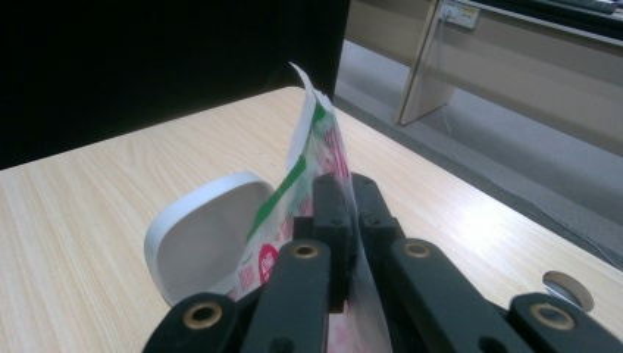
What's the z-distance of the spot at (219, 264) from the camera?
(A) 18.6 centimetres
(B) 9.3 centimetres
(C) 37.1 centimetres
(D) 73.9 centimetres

A

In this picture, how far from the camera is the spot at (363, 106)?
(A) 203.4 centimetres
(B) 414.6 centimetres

A

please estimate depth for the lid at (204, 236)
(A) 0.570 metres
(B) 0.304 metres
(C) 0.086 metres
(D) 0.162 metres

D

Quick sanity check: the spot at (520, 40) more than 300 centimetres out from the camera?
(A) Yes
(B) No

B

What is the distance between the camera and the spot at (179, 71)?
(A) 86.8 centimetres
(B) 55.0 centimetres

A

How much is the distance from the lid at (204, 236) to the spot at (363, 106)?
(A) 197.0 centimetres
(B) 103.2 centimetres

A

